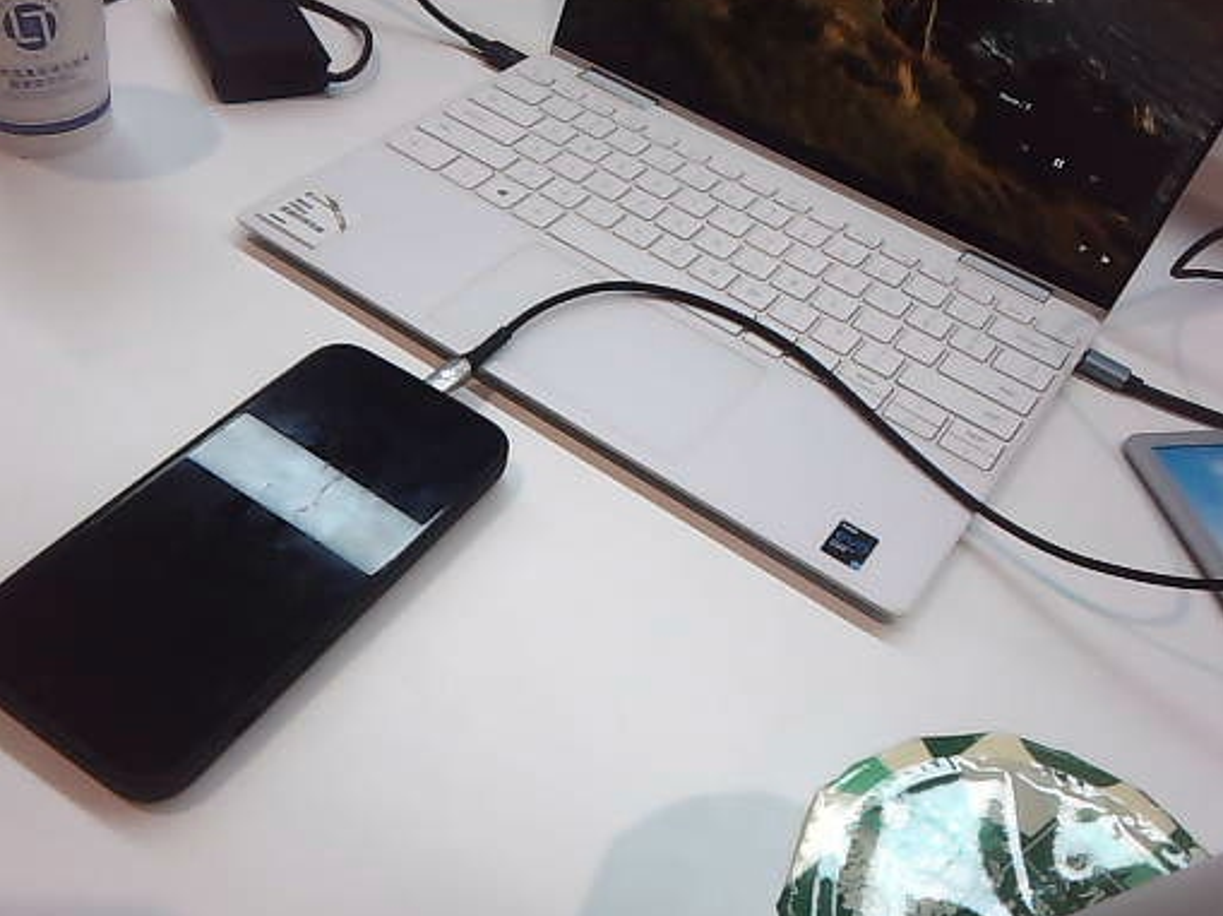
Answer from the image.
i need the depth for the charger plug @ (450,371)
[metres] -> roughly 0.384 metres
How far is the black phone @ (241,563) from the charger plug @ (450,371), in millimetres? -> roughly 106 millimetres
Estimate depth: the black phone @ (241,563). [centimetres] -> roughly 32.1 centimetres
